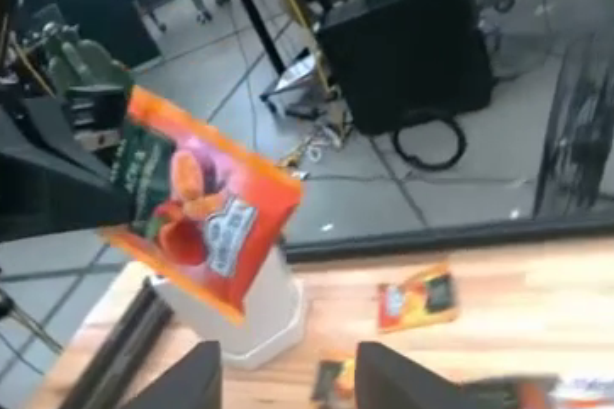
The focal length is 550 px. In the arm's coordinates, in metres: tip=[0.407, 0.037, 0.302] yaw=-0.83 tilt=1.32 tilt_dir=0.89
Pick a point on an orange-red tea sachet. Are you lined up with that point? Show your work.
Orange-red tea sachet: pixel (204, 209)
Spot straight below the gripper: below the image
Offset right in the image ≈ -0.034 m
Offset up in the image ≈ 0.102 m
Image right, in the arm's axes = (cos(yaw), sin(yaw)) = (cos(-0.83), sin(-0.83)) = (0.675, -0.738)
Image up, in the arm's axes = (-sin(yaw), cos(yaw)) = (0.738, 0.675)
Move = offset right * image right + offset up * image up = -0.034 * (0.675, -0.738) + 0.102 * (0.738, 0.675) = (0.052, 0.094) m
Goal = tip + move = (0.407, 0.037) + (0.052, 0.094) = (0.459, 0.131) m
Length of the move = sqrt(0.052^2 + 0.094^2) = 0.107 m
Lined up (within 0.02 m)? 0.107 >= 0.02, so no
